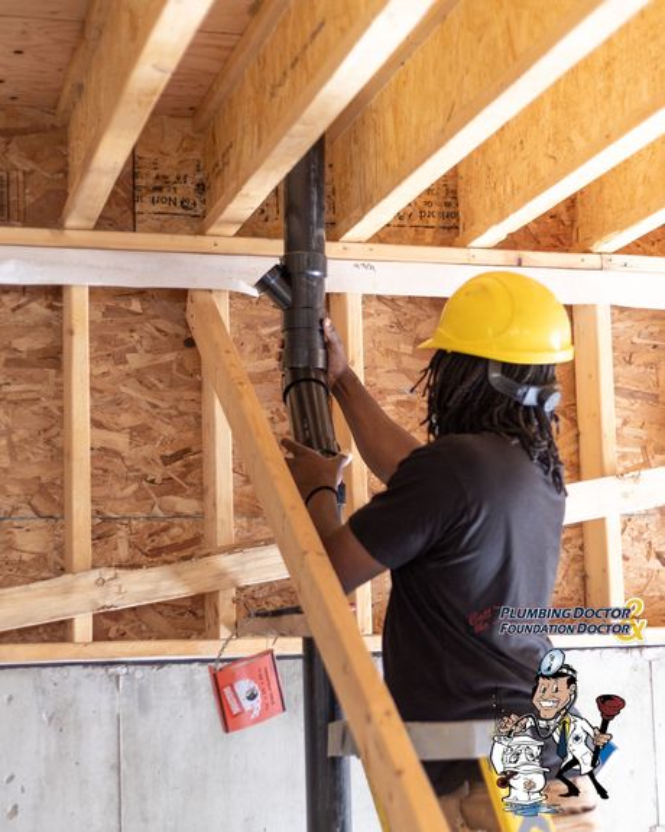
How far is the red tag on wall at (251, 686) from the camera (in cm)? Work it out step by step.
Opposite edges: (239, 658), (255, 725)
Physical span: about 19.9 cm
Apparent span = sqrt((255 - 239)^2 + (725 - 658)^2) = 69 px
Focal length: about 1300 px
Depth = focal length * physical span / apparent span = 1300 * 19.9 / 69 = 374.9 cm
